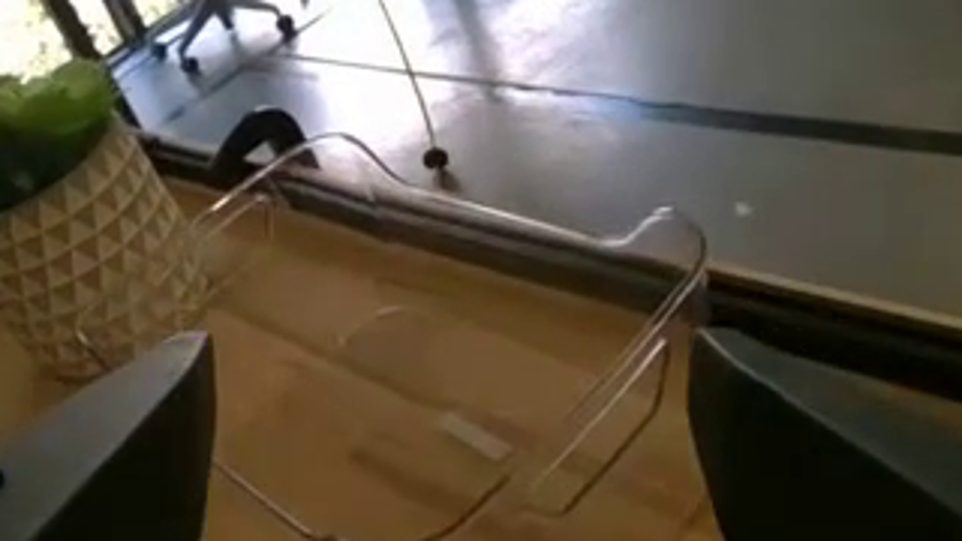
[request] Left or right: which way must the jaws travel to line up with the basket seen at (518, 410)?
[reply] Right
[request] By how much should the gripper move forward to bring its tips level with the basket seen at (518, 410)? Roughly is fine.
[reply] 29 centimetres
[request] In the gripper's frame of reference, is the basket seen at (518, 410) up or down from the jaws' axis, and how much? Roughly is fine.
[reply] Down 19 centimetres
